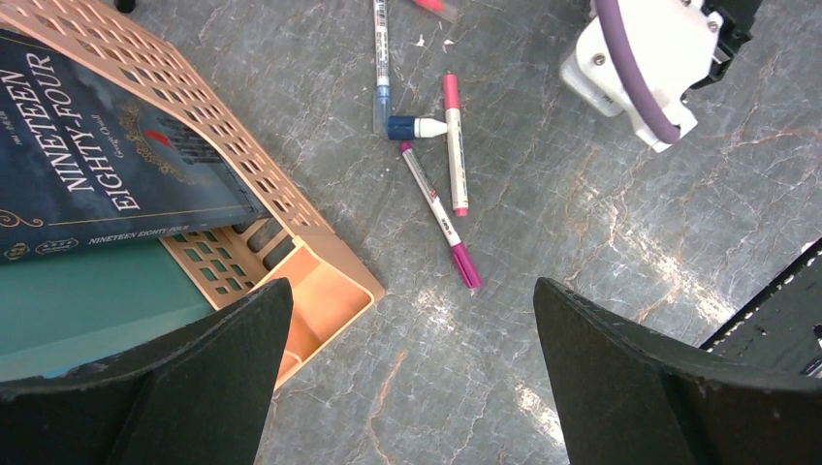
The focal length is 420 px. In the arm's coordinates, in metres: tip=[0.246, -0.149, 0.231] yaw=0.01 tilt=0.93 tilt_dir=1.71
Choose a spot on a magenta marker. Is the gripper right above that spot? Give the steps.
Magenta marker: pixel (472, 280)
Going straight down, the gripper lands at: (457, 264)
Offset right in the picture ≈ 0.012 m
Offset up in the picture ≈ -0.013 m
Picture right, in the arm's axes = (cos(yaw), sin(yaw)) = (cos(0.01), sin(0.01)) = (1.000, 0.010)
Picture up, in the arm's axes = (-sin(yaw), cos(yaw)) = (-0.010, 1.000)
Move = offset right × picture right + offset up × picture up = 0.012 × (1.000, 0.010) + (-0.013) × (-0.010, 1.000) = (0.012, -0.013) m
Target = tip + move = (0.246, -0.149) + (0.012, -0.013) = (0.258, -0.162) m
Distance to move = √(0.012² + (-0.013)²) = 0.018 m
Lined up (within 0.02 m)? 0.018 < 0.02, so yes
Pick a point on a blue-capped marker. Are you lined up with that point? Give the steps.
Blue-capped marker: pixel (406, 128)
Going straight down, the gripper lands at: (457, 264)
Offset right in the picture ≈ -0.042 m
Offset up in the picture ≈ 0.117 m
Picture right, in the arm's axes = (cos(yaw), sin(yaw)) = (cos(0.01), sin(0.01)) = (1.000, 0.010)
Picture up, in the arm's axes = (-sin(yaw), cos(yaw)) = (-0.010, 1.000)
Move = offset right × picture right + offset up × picture up = -0.042 × (1.000, 0.010) + 0.117 × (-0.010, 1.000) = (-0.043, 0.117) m
Target = tip + move = (0.246, -0.149) + (-0.043, 0.117) = (0.203, -0.032) m
Distance to move = √((-0.043)² + 0.117²) = 0.125 m
Lined up (within 0.02 m)? 0.125 ≥ 0.02, so no
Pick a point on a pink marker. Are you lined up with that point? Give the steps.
Pink marker: pixel (449, 82)
Going straight down, the gripper lands at: (457, 264)
Offset right in the picture ≈ -0.005 m
Offset up in the picture ≈ 0.157 m
Picture right, in the arm's axes = (cos(yaw), sin(yaw)) = (cos(0.01), sin(0.01)) = (1.000, 0.010)
Picture up, in the arm's axes = (-sin(yaw), cos(yaw)) = (-0.010, 1.000)
Move = offset right × picture right + offset up × picture up = -0.005 × (1.000, 0.010) + 0.157 × (-0.010, 1.000) = (-0.007, 0.157) m
Target = tip + move = (0.246, -0.149) + (-0.007, 0.157) = (0.239, 0.008) m
Distance to move = √((-0.007)² + 0.157²) = 0.157 m
Lined up (within 0.02 m)? 0.157 ≥ 0.02, so no
